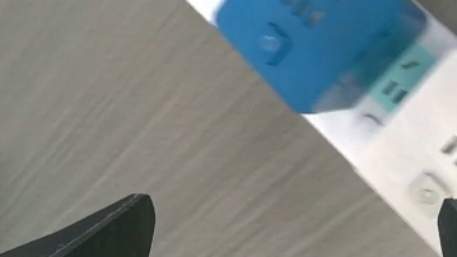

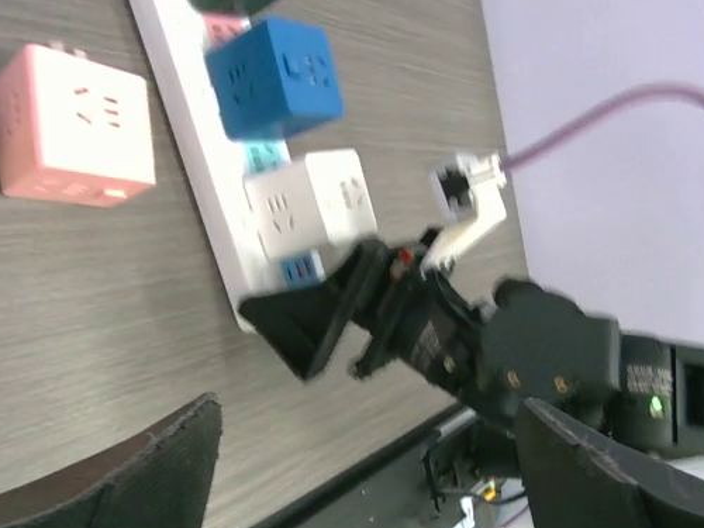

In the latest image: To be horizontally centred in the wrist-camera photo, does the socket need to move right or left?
right
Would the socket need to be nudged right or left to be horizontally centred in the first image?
left
